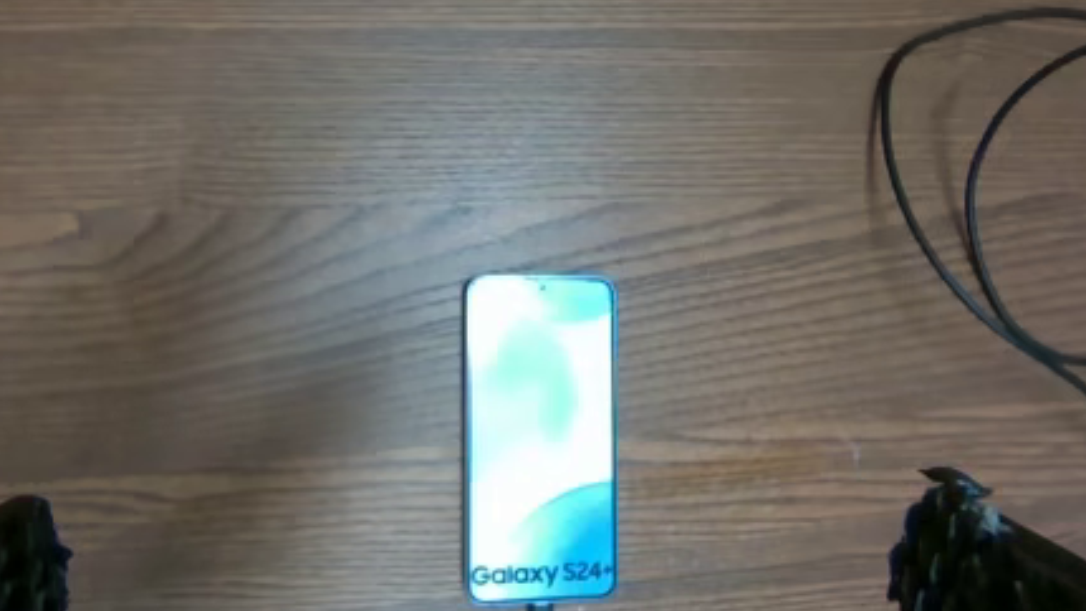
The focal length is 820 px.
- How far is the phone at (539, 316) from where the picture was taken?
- 16.1in.
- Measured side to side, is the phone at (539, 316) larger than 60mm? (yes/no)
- Yes.
